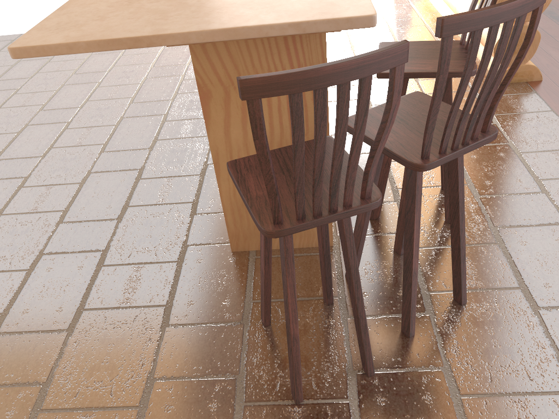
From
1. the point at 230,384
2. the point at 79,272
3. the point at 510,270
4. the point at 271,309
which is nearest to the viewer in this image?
the point at 230,384

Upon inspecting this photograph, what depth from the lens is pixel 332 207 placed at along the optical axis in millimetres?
1370

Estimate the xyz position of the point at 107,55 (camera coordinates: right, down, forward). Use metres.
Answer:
(-1.86, -1.67, 5.26)

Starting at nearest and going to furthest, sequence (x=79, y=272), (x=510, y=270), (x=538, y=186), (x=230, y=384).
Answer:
(x=230, y=384) → (x=510, y=270) → (x=79, y=272) → (x=538, y=186)

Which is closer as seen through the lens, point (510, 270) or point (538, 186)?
point (510, 270)

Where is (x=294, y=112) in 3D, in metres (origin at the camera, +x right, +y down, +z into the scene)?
(0.03, -0.22, 1.09)

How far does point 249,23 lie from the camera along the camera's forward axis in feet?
5.02

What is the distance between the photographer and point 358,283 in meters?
1.66

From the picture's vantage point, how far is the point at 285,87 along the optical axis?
3.40 ft

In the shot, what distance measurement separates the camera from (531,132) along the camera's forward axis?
3.23m

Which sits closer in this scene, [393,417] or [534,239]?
[393,417]

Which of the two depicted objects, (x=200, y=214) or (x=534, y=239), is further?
(x=200, y=214)

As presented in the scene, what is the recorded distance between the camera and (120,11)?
5.89ft

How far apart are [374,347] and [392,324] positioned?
150 mm

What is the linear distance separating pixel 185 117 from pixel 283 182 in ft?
8.46

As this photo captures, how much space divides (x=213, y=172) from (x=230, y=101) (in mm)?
1205

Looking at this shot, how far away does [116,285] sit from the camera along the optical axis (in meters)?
2.45

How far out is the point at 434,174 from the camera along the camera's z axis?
295 centimetres

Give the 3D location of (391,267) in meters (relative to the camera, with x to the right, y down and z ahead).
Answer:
(0.55, 0.28, 2.37)

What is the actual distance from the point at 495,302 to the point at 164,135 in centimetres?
258

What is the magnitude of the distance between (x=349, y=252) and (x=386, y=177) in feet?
3.34

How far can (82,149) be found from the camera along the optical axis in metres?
3.62

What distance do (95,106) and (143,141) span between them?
927 mm
